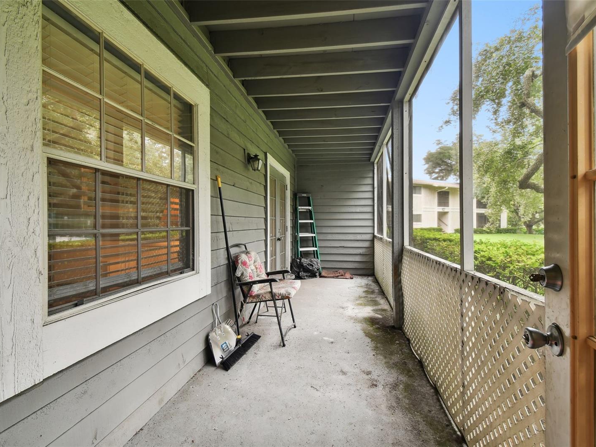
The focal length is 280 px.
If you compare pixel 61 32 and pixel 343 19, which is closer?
pixel 61 32

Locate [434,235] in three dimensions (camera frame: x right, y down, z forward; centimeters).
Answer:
(149, 13, 298)

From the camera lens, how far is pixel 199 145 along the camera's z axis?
2188 millimetres

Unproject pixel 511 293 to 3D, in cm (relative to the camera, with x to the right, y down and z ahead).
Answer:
(89, 29, 112)

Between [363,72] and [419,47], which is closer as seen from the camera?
[419,47]

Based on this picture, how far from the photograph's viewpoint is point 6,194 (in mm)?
942

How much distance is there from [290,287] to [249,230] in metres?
0.93

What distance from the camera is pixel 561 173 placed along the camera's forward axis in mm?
771

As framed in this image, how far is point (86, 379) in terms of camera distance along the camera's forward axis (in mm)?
1263

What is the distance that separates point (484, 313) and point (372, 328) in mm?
1919

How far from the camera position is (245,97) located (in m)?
3.28

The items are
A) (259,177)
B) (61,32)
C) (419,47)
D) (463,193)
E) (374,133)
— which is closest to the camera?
(61,32)

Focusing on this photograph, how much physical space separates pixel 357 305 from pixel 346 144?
309 centimetres

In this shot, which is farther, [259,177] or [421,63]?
[259,177]

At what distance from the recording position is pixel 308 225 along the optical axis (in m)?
6.73

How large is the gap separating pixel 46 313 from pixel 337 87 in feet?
10.1

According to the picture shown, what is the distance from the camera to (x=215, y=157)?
249cm

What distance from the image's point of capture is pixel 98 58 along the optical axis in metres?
1.36

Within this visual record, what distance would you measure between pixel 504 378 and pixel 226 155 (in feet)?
8.54

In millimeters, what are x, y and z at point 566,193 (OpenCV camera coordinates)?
(750, -84, 754)

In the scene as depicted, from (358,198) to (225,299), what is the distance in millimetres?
4492

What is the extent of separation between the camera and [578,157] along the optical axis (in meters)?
0.71

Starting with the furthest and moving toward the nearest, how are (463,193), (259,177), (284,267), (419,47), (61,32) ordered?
(284,267) > (259,177) > (419,47) > (463,193) > (61,32)
